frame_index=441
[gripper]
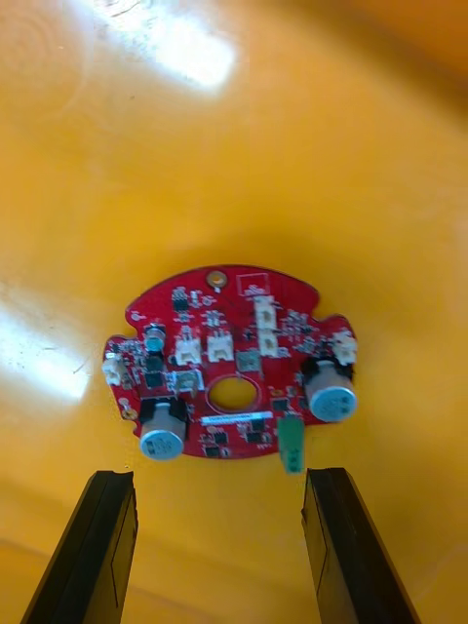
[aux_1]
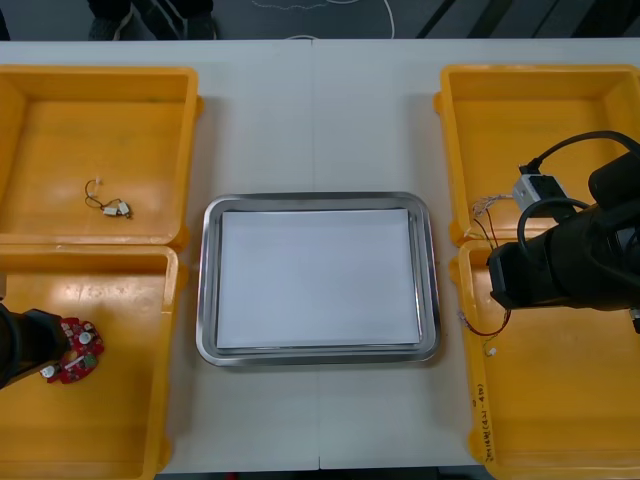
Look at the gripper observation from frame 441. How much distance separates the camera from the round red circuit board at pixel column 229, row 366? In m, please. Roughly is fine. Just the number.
0.14
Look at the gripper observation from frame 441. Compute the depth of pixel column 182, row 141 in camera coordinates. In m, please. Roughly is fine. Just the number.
0.12
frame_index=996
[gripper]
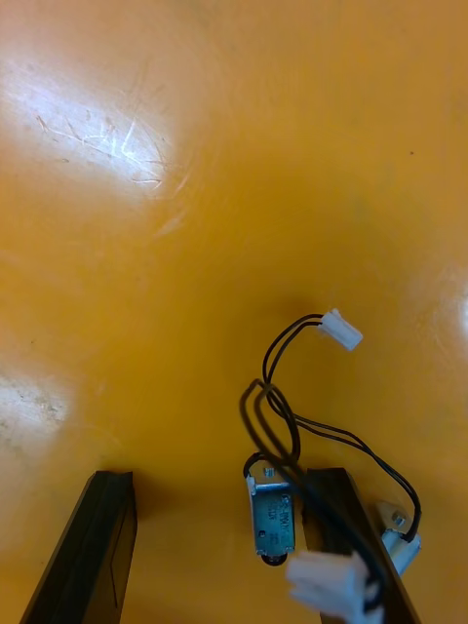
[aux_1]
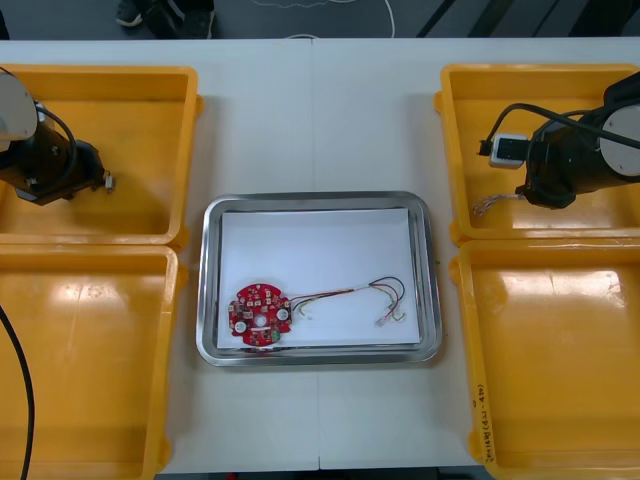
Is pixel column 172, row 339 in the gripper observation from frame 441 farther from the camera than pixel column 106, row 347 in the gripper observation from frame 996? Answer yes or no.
Yes
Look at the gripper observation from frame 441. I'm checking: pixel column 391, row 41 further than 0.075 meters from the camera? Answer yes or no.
Yes
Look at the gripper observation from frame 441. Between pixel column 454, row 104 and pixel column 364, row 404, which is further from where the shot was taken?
pixel column 364, row 404
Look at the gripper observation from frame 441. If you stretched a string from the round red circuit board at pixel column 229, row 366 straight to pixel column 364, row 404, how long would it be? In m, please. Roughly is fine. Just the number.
0.06
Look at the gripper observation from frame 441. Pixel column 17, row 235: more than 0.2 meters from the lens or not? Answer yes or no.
No
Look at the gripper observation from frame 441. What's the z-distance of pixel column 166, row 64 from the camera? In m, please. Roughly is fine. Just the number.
0.12
